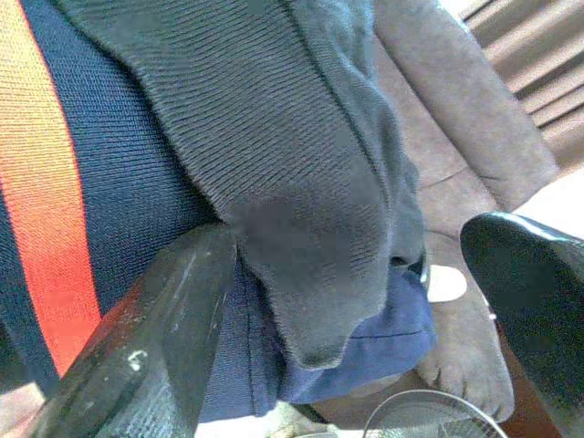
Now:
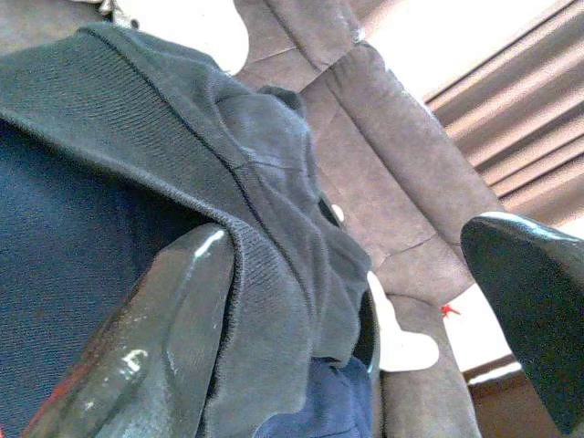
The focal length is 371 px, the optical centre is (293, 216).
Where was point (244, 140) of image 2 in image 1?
out of view
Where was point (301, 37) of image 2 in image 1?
out of view
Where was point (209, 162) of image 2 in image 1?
out of view
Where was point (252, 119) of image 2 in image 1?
out of view
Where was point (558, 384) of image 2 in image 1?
on the gripper
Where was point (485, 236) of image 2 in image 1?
on the gripper
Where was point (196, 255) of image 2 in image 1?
on the gripper
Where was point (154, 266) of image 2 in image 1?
on the gripper
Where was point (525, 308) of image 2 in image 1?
on the gripper
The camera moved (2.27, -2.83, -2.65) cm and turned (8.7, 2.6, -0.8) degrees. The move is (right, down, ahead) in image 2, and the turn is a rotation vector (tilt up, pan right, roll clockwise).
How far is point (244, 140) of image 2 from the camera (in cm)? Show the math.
Match in image 1: out of view, so can't triangulate
Estimated depth ≈ 14.4 cm
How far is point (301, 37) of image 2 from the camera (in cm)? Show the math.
Match in image 1: out of view, so can't triangulate
Estimated depth ≈ 100.2 cm
